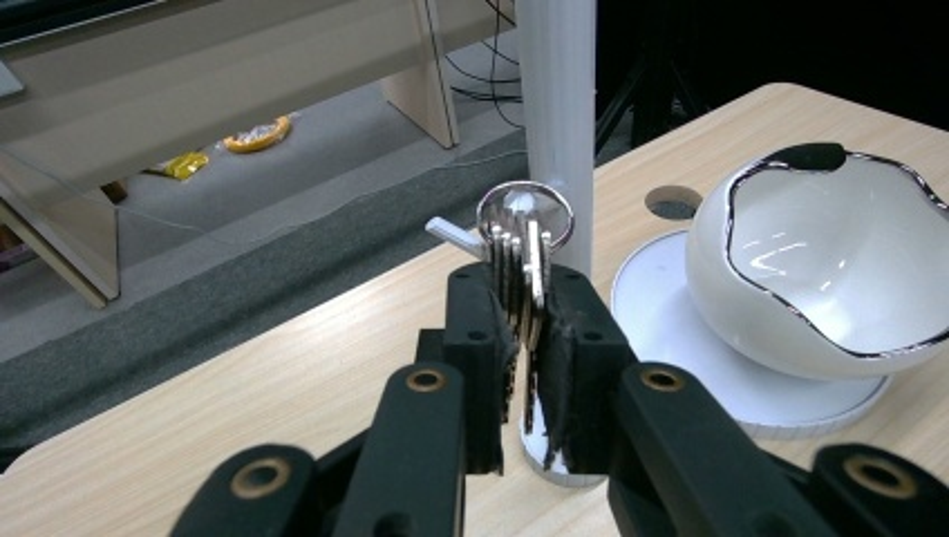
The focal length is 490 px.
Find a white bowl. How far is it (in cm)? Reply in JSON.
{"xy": [818, 245], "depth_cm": 30.0}
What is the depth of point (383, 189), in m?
1.623
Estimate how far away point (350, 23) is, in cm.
128.8
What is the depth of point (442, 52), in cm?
144.3
